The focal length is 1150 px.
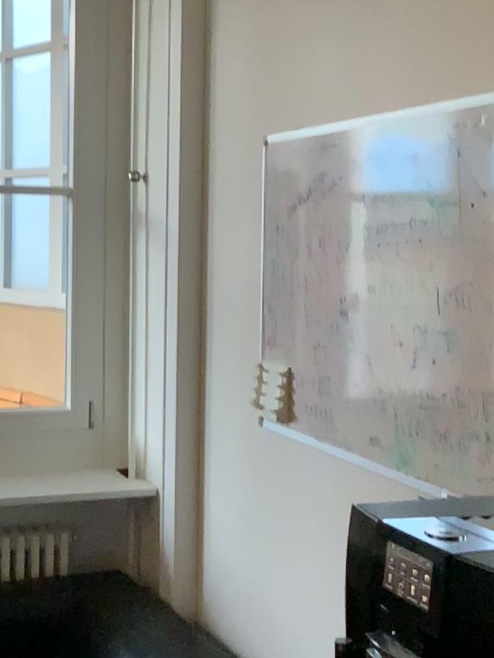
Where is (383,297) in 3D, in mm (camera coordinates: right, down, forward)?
(262, -61, 2243)

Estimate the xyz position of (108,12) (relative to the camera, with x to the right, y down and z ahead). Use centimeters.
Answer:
(-45, -104, 369)

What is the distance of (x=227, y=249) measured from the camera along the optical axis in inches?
120

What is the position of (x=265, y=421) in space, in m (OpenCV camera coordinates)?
(0.04, 0.22, 2.83)

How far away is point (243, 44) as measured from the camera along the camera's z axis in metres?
2.89

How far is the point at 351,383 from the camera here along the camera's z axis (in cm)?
239

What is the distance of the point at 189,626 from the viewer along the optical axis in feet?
9.97

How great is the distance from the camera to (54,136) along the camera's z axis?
379 cm

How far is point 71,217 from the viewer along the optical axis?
379cm

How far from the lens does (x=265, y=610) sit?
9.23 feet

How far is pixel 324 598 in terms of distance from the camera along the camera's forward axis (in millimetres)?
2445

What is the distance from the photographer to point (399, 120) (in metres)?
2.16
